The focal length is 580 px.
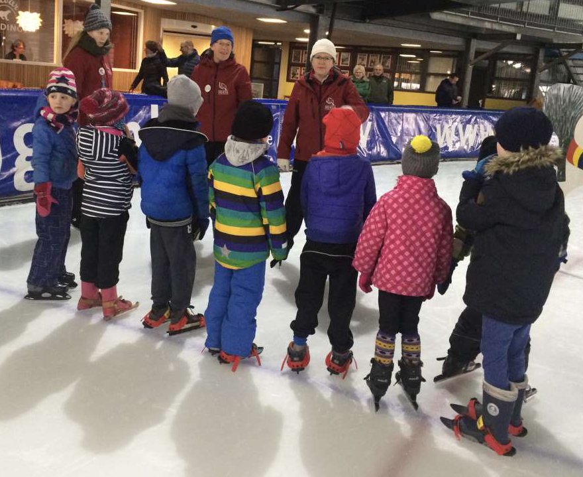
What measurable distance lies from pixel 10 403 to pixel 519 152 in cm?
199

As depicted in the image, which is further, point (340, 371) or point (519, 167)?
point (340, 371)

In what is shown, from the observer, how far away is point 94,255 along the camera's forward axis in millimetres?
2900

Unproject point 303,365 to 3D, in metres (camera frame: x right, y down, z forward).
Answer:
(0.05, 0.55, 2.51)

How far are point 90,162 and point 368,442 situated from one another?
1736 millimetres

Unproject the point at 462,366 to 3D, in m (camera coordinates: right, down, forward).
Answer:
(0.77, 0.58, 2.60)

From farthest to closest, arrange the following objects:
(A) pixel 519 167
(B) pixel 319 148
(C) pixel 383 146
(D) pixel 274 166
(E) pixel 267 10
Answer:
(E) pixel 267 10 → (C) pixel 383 146 → (B) pixel 319 148 → (D) pixel 274 166 → (A) pixel 519 167

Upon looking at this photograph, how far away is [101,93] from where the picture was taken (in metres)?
2.63

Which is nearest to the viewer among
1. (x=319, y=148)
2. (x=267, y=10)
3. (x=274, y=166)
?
(x=274, y=166)

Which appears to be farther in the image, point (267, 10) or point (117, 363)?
point (267, 10)

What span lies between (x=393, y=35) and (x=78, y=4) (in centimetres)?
686

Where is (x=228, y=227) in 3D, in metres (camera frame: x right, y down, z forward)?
(-0.26, -0.04, 2.39)

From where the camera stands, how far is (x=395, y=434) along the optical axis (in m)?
2.12

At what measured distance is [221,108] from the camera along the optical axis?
385 centimetres

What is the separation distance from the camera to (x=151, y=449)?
192cm

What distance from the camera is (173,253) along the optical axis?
2.69m

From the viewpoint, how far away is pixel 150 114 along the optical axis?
5832mm

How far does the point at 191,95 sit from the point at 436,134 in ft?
25.7

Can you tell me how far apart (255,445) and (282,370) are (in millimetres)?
566

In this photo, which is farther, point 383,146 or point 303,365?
point 383,146

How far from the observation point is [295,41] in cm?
1767

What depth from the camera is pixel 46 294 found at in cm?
308

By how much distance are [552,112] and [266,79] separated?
1579 centimetres
